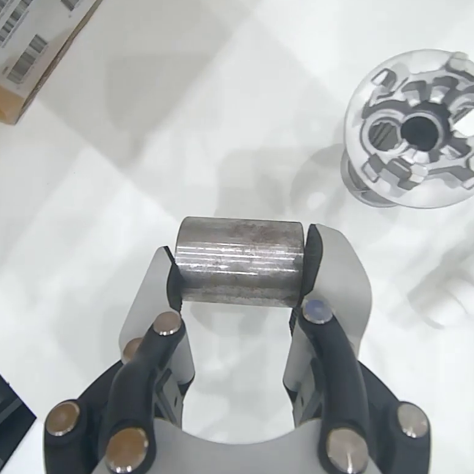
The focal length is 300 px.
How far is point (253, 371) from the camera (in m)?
0.176
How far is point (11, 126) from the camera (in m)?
0.200
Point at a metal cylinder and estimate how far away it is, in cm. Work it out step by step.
Pixel: (228, 261)
Edges: (175, 258), (302, 265)
Size in pixels = sqrt((302 - 175)**2 + (265 - 258)**2) = 127 px
Physical size ~ 4.8 cm
Distance = focal length * physical size / size in pixels = 300 * 4.8 / 127 = 11.3 cm
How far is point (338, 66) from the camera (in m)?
0.162
